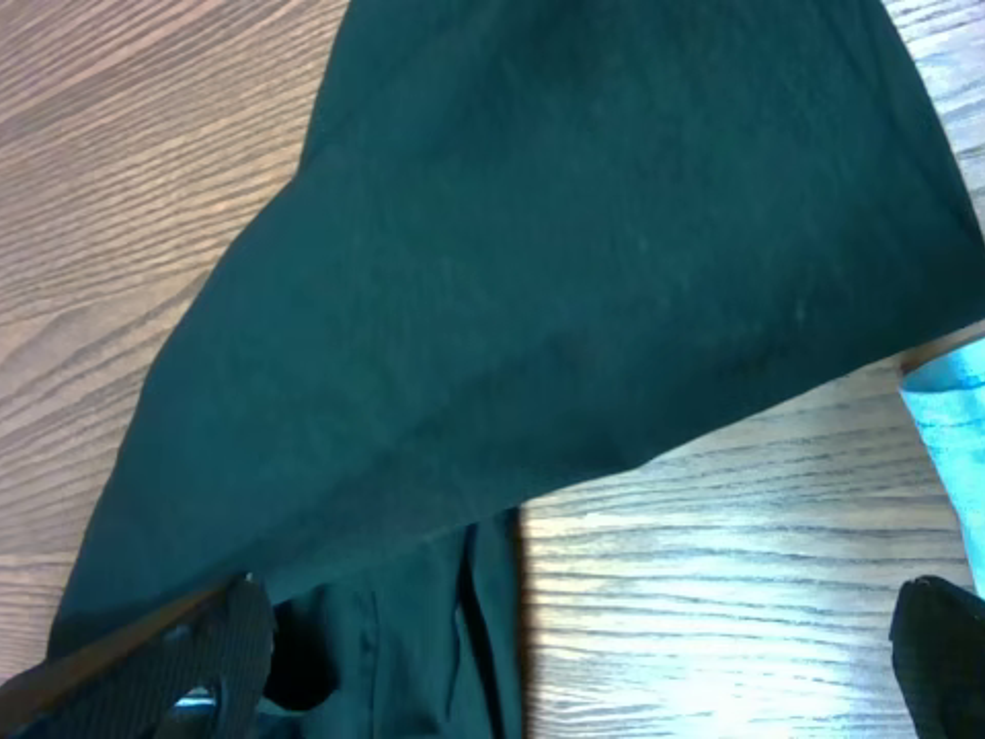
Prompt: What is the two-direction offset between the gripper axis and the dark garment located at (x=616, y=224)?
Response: The alignment correction needed for the dark garment located at (x=616, y=224) in the gripper's frame is 1.1 cm right and 2.4 cm up.

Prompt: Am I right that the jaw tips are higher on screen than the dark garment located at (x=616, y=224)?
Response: No.

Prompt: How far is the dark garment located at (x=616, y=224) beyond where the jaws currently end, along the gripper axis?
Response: The dark garment located at (x=616, y=224) is 14.1 cm ahead.

